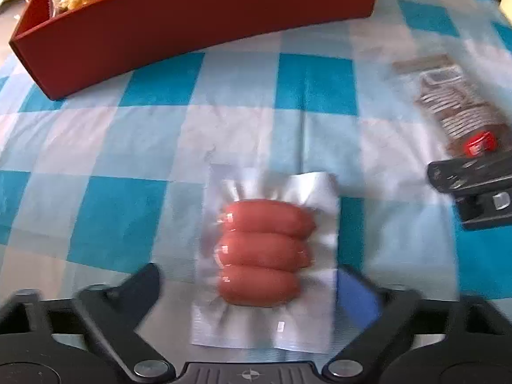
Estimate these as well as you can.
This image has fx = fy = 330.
1. Who's farther from the camera here, the red box or the sausage pack located at x=267, y=258?
the red box
